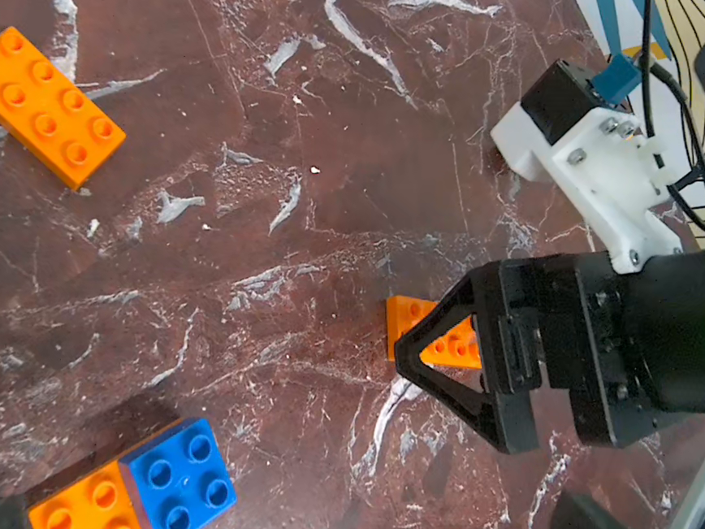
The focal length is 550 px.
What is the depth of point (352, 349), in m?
0.285
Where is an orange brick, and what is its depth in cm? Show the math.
Location: (7, 77)
Opposite edges: (12, 132), (64, 77)
Span in the image = √((64 - 12)² + (132 - 77)²) = 76 px
Physical span ≈ 3.2 cm
Depth = focal length · physical span / span in the image = 550 · 3.2 / 76 = 23.2 cm
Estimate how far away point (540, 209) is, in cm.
40.0
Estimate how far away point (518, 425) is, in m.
0.211
